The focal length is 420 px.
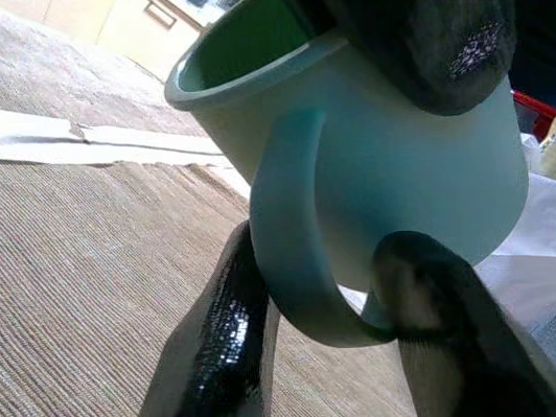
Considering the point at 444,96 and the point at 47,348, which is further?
the point at 47,348

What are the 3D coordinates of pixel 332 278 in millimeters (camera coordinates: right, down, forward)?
(10, 12, 74)

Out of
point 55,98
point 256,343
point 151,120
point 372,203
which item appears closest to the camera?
point 256,343

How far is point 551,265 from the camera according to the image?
24.4 cm

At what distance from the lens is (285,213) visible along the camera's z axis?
73 millimetres

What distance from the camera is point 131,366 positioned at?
130 millimetres

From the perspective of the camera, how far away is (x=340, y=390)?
179mm

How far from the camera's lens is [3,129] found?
20.3 cm

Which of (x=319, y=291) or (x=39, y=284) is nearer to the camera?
(x=319, y=291)

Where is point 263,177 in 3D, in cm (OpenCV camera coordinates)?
(-0.3, -0.6, 7.8)

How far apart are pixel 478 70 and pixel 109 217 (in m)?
0.162

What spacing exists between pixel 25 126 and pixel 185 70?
0.131 m

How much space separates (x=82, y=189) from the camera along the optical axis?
198 mm

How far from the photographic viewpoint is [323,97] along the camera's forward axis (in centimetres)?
8.0

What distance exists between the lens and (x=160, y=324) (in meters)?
0.152

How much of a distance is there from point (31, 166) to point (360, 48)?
6.76 inches

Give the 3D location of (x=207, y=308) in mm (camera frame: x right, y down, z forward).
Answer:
(-11, 16, 67)

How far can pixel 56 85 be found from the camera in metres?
0.282

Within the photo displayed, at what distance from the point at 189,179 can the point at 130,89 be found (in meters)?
0.134

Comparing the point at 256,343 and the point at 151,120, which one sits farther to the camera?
the point at 151,120

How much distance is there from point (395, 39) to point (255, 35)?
0.088 metres

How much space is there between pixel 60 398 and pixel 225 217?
16.0 centimetres

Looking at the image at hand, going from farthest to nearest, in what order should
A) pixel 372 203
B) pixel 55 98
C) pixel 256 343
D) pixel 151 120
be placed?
pixel 151 120 > pixel 55 98 > pixel 372 203 > pixel 256 343
